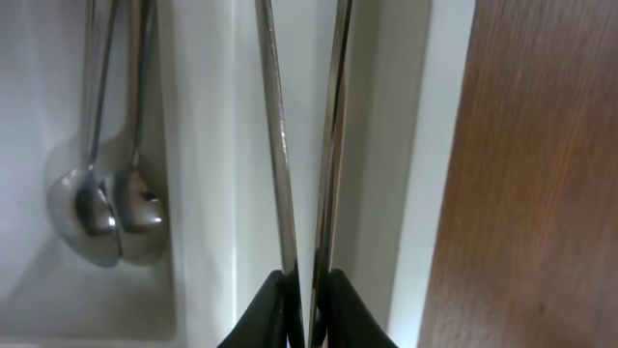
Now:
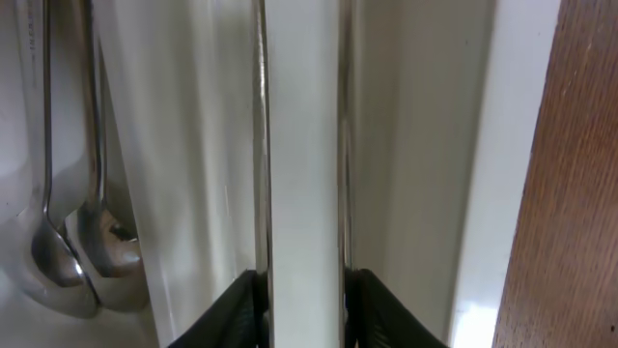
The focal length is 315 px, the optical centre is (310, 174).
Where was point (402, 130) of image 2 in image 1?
[377, 128]
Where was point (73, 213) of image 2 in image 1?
[111, 176]
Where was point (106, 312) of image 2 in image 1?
[122, 263]
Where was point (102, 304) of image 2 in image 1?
[122, 256]
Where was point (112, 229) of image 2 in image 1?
[140, 192]
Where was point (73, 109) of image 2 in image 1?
[122, 92]
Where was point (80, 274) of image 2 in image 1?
[112, 225]
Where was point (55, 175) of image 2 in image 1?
[100, 142]
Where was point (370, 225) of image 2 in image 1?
[348, 205]
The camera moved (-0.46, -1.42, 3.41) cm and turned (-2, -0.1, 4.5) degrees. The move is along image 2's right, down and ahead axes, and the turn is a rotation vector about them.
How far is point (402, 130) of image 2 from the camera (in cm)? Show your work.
In image 1: (377, 128)
Lens distortion: small
Without the rotation = (377, 128) rotated by (2, 0.1, -4.5) degrees = (374, 112)
Disparity in x = 374 - 402 = -28 px
Pixels from centre = 374 - 310 = 64 px
Depth = (focal length * move right - pixels from centre * move ahead) / disparity = (315 * (-0.46) - 64 * 3.41) / (-28) = (-144.9 - 218.24) / (-28) = -363.14 / (-28) = 13.0 cm
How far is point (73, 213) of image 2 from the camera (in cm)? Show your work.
In image 1: (111, 176)
Lens distortion: small
Without the rotation = (111, 176) rotated by (2, 0.1, -4.5) degrees = (112, 181)
Disparity in x = 112 - 73 = 39 px
Pixels from centre = 112 - 310 = -198 px
Depth = (focal length * move right - pixels from centre * move ahead) / disparity = (315 * (-0.46) - (-198) * 3.41) / 39 = (-144.9 - (-675.18)) / 39 = 530.28 / 39 = 13.6 cm
